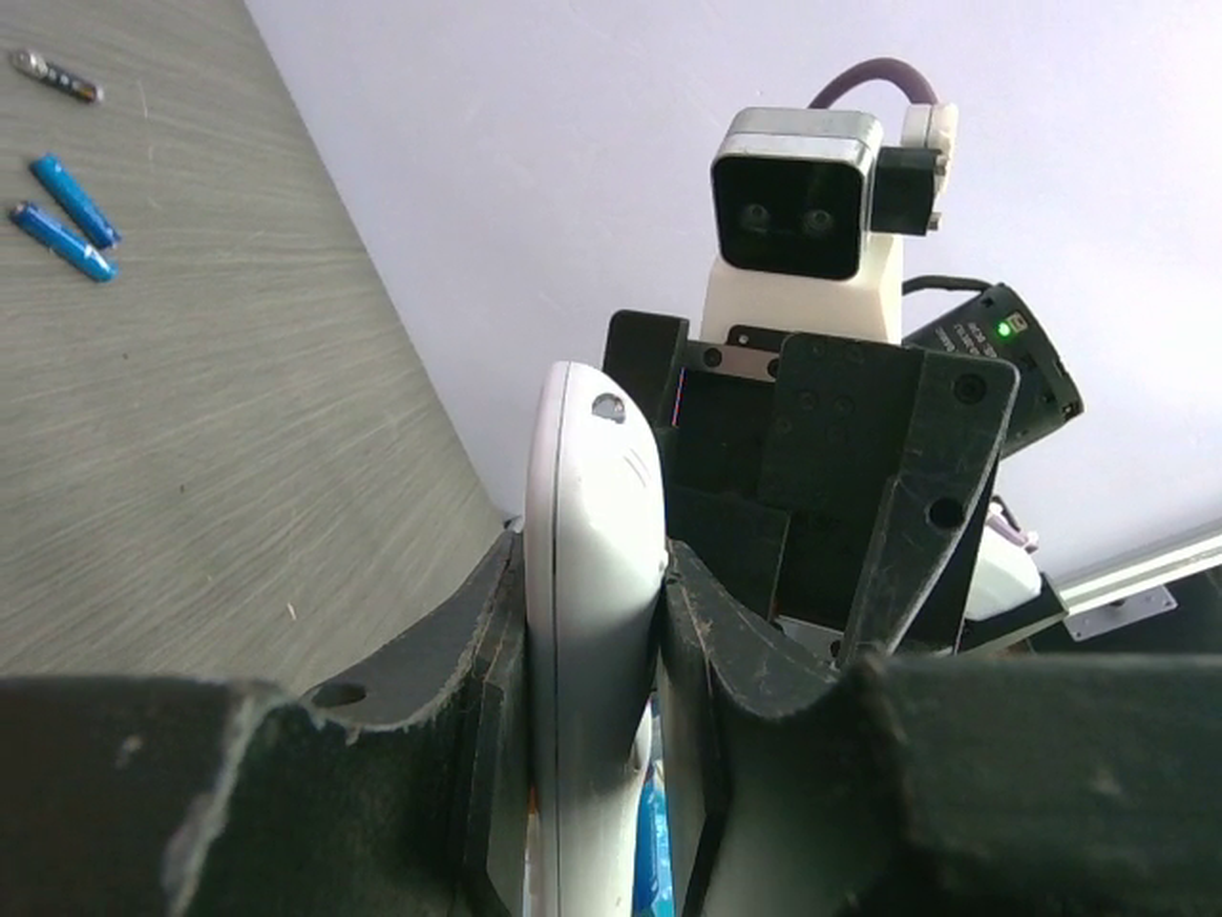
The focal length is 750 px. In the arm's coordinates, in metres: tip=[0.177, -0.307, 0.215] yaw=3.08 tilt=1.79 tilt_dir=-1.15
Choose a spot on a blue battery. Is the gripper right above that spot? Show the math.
Blue battery: at (48, 170)
Going straight down, the gripper lands: left of the image
Error right in the image ≈ -0.177 m (measured in the arm's xy plane; from this camera angle, the point appears right of the landing spot)
Error up in the image ≈ 0.221 m
Image right, in the arm's axes = (cos(yaw), sin(yaw)) = (cos(3.08), sin(3.08)) = (-0.998, 0.062)
Image up, in the arm's axes = (-sin(yaw), cos(yaw)) = (-0.062, -0.998)
Move = error right * image right + error up * image up = -0.177 * (-0.998, 0.062) + 0.221 * (-0.062, -0.998) = (0.163, -0.232) m
Goal = tip + move = (0.177, -0.307) + (0.163, -0.232) = (0.340, -0.539) m
Distance to move = sqrt(0.163^2 + (-0.232)^2) = 0.284 m
Lined up (within 0.02 m)? 0.284 >= 0.02, so no
